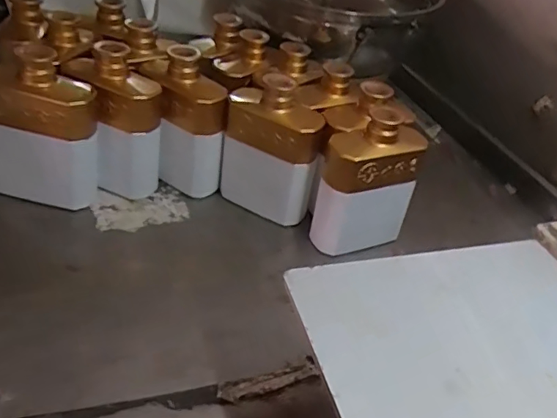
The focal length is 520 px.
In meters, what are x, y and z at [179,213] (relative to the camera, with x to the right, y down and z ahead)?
(-0.118, 0.005, 0.629)

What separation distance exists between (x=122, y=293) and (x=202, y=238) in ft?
0.377

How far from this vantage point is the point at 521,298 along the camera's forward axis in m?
0.477

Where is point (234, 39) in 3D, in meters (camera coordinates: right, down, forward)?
(-0.058, -0.222, 0.688)

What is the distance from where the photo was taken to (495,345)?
51.3cm

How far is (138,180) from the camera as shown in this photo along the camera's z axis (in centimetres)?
64.4

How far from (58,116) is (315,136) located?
10.60 inches

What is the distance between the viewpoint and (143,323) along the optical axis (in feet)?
1.674

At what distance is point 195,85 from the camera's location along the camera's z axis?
1.869ft

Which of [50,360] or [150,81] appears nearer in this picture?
[50,360]

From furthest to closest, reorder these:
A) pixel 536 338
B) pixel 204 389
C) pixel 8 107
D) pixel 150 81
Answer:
pixel 150 81
pixel 8 107
pixel 536 338
pixel 204 389

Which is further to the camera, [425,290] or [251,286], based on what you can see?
[251,286]

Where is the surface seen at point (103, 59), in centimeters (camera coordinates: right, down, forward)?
(-19.5, -16.6, 59.1)

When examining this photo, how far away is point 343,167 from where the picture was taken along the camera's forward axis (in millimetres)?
532

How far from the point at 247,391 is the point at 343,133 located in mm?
275

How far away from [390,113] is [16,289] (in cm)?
40.3

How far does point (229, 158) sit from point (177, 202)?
88mm

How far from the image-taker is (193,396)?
442mm

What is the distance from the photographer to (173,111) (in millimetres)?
593

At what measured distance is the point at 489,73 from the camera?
89.6cm

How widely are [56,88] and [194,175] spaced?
177 mm

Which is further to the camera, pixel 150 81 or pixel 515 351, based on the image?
pixel 150 81

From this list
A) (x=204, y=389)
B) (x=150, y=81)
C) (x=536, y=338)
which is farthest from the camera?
(x=150, y=81)
